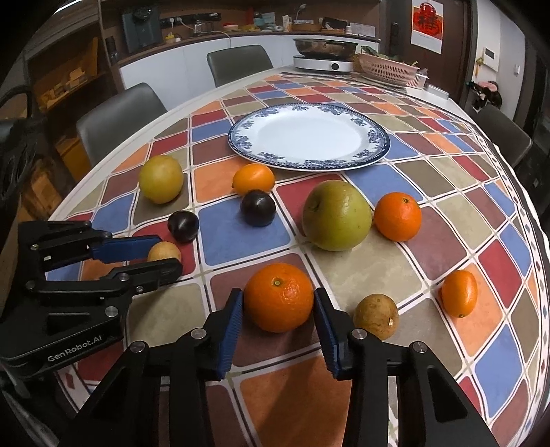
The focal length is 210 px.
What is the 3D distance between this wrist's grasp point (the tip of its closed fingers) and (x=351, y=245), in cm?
5.6

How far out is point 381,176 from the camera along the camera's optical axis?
20.8 centimetres

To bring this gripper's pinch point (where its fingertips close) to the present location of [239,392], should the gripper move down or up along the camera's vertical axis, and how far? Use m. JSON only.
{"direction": "down", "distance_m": 0.056}

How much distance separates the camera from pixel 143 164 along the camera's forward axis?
268 millimetres

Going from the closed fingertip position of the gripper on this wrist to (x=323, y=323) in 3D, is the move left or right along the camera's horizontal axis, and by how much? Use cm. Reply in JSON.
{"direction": "right", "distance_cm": 2.0}

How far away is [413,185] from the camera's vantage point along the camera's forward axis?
0.200 meters

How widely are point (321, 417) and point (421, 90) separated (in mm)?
1126

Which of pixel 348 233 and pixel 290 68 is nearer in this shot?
pixel 348 233

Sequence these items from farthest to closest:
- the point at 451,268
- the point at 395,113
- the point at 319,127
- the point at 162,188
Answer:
the point at 395,113 > the point at 319,127 > the point at 162,188 > the point at 451,268

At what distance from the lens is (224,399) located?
3.80 inches

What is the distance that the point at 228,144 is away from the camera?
0.876 feet

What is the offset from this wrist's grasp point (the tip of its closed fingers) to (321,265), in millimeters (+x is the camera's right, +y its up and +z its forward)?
(30, 16, 21)

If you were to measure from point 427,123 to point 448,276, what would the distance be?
0.400 metres

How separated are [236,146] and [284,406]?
0.841 feet

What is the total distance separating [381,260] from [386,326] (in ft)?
0.199

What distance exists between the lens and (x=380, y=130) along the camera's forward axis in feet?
0.831

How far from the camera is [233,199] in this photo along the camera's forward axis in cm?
19.7

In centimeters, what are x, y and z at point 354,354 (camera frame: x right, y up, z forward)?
(2.9, -4.4, 6.7)

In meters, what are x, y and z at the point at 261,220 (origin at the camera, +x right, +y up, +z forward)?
(-0.013, 0.013, 0.165)

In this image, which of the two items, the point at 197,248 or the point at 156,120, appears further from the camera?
the point at 156,120

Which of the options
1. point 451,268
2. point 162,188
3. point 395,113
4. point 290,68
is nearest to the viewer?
point 451,268

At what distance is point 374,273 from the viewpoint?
0.465ft

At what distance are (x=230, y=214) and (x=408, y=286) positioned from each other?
16.0 centimetres

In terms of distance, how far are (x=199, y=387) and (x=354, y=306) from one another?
0.110m

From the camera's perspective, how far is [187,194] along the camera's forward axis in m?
0.208

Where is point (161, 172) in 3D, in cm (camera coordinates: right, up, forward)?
(-11.2, 6.1, 17.3)

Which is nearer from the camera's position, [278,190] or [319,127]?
[278,190]
